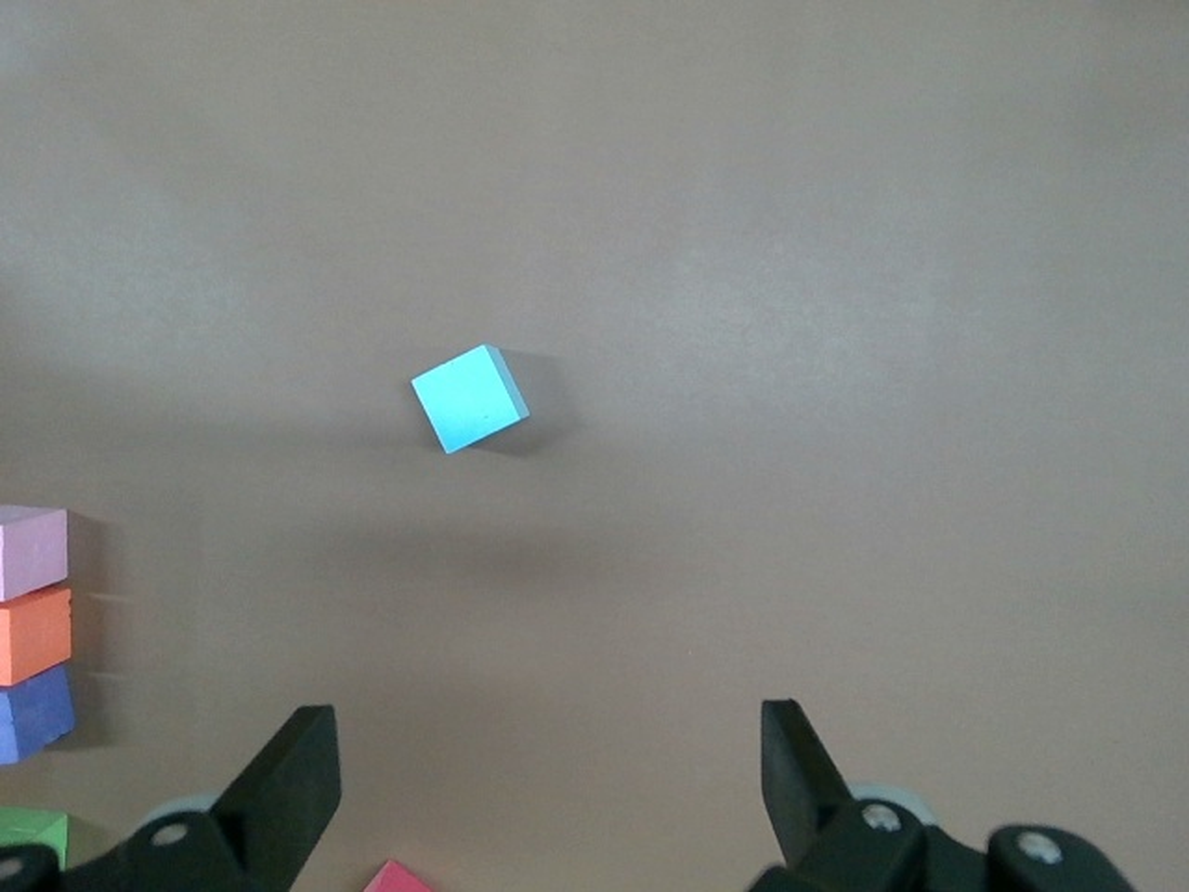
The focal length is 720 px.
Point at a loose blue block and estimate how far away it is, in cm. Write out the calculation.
Location: (469, 400)
Edges: (428, 419), (511, 377)
Size in the image = sqrt((511 - 428)**2 + (419 - 377)**2) = 93 px
True size ~ 6.6 cm
Depth = focal length * true size / size in the image = 720 * 6.6 / 93 = 51.1 cm
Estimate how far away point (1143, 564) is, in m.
0.56
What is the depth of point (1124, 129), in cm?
52.6
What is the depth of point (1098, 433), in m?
0.55
